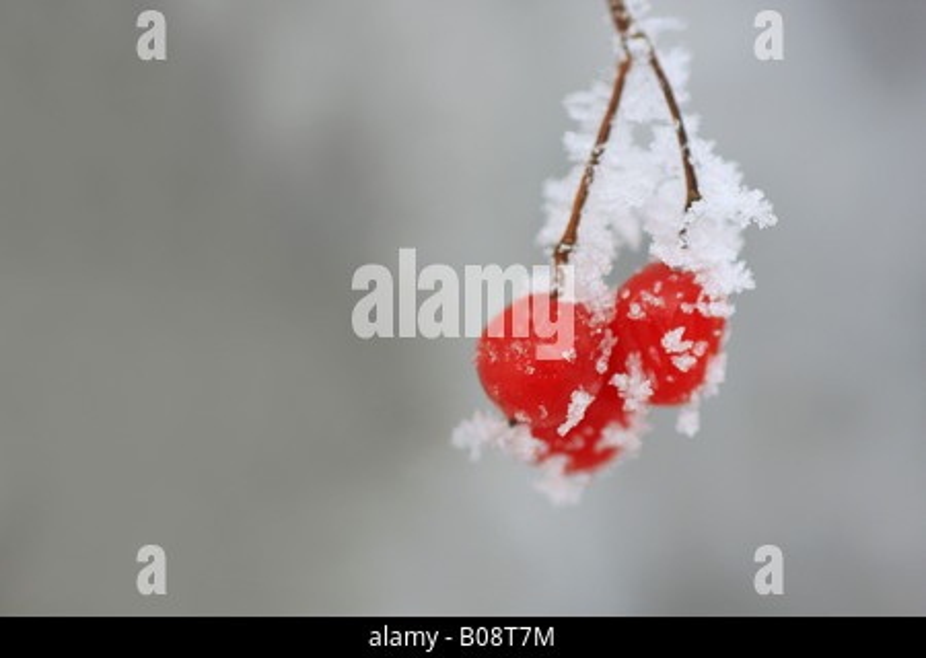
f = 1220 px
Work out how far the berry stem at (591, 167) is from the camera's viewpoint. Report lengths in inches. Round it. 3 inches
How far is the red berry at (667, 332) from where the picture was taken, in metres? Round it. 0.08 metres
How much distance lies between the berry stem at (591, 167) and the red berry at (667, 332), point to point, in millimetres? 12 millimetres
